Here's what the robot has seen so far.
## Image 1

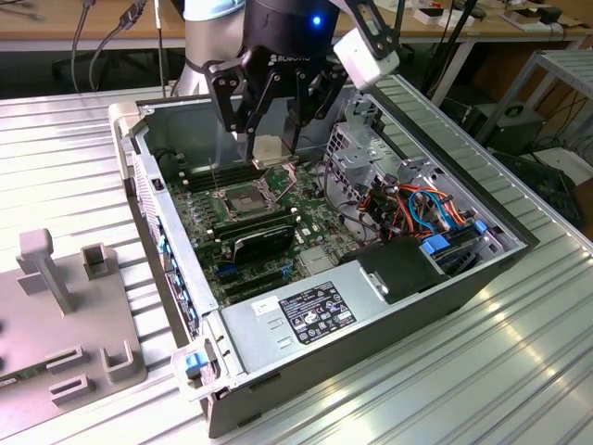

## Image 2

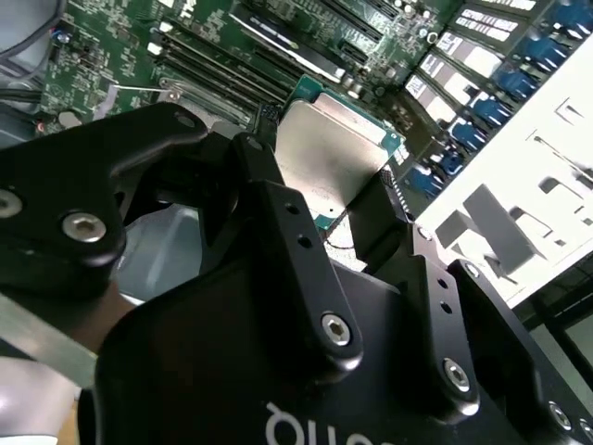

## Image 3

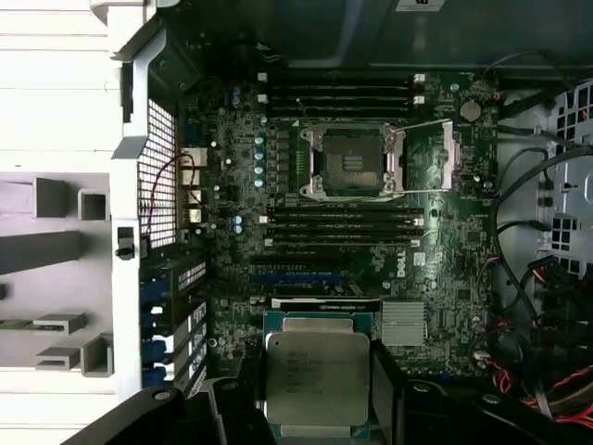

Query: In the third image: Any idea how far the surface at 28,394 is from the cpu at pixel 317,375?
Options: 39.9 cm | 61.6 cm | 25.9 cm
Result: 39.9 cm
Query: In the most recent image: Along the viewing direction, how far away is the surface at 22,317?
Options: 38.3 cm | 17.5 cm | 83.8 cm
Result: 38.3 cm
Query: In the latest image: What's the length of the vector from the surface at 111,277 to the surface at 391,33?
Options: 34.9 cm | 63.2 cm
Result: 34.9 cm
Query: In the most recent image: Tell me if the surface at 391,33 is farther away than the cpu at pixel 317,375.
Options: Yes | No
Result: Yes
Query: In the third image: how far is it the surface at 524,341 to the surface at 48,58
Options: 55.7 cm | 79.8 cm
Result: 55.7 cm
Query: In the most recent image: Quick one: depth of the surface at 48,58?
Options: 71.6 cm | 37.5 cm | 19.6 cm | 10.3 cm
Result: 37.5 cm
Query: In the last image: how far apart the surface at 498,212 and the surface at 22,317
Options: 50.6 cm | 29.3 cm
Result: 50.6 cm
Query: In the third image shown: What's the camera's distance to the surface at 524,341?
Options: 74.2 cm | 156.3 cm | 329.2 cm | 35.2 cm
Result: 35.2 cm
